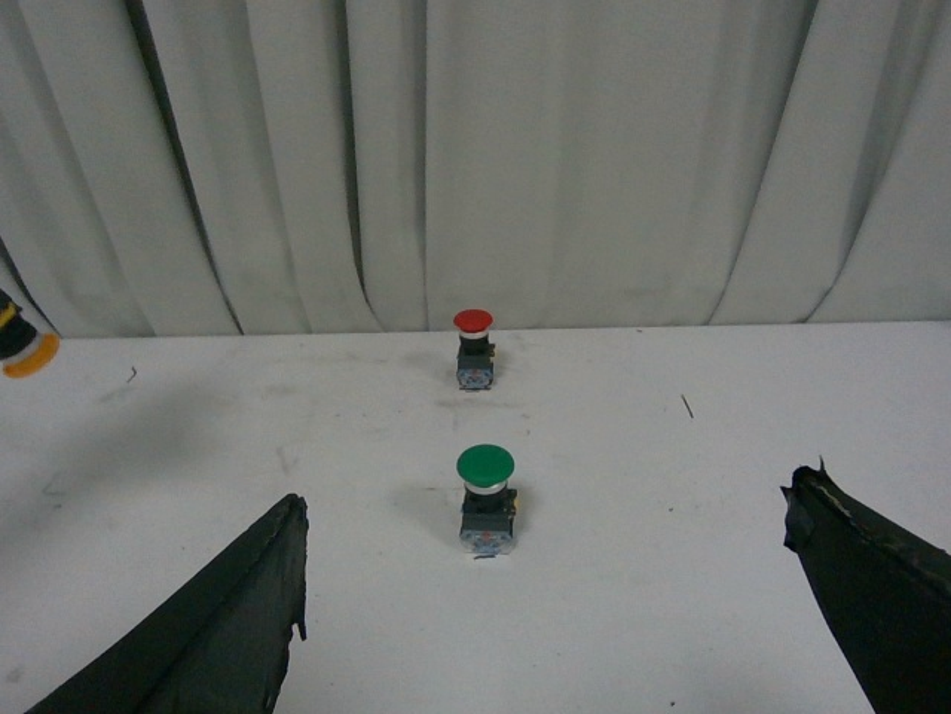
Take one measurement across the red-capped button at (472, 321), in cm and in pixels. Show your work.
Physical size ≈ 3.8 cm
Opposite edges: (453, 321), (492, 321)
Size in pixels = 492 - 453 = 39 px
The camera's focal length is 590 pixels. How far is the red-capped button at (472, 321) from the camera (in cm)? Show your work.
Depth = focal length · physical size / size in pixels = 590 · 3.8 / 39 = 57.5 cm
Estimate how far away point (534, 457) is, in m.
0.52
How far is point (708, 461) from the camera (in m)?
0.50
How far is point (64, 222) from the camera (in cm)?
64.7
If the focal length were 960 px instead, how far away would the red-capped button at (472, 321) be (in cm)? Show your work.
Depth = focal length · physical size / size in pixels = 960 · 3.8 / 39 = 93.5 cm
